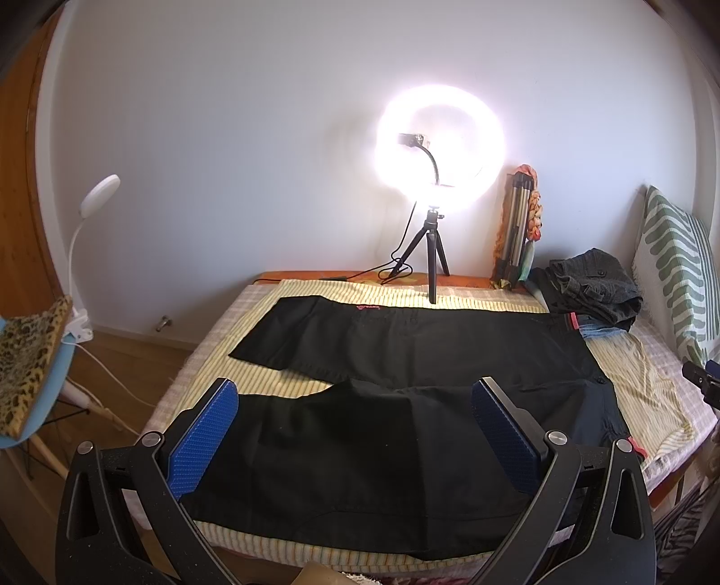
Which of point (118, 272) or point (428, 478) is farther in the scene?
point (118, 272)

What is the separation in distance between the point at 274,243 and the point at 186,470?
0.707 meters

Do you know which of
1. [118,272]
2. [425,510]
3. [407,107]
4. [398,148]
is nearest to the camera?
[425,510]

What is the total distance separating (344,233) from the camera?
0.690m

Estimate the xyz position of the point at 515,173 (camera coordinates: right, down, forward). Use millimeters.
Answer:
(390, -299, 538)

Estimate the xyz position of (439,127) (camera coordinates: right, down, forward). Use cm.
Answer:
(19.2, -38.5, 51.7)

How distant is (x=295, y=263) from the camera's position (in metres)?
0.744

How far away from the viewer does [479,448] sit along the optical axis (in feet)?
0.861

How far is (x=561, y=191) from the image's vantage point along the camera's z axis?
21.96 inches

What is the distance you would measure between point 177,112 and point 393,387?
0.885 metres

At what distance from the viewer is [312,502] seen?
0.718 feet

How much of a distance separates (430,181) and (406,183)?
0.054 metres

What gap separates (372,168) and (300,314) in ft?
1.234

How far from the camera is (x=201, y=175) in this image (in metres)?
0.634

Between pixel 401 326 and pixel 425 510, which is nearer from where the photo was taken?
pixel 425 510

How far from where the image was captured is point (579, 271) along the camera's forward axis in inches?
20.57

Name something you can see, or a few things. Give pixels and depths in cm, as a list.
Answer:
- black pants (405, 405): 29.8 cm

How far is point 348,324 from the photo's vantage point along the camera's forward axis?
1.627ft
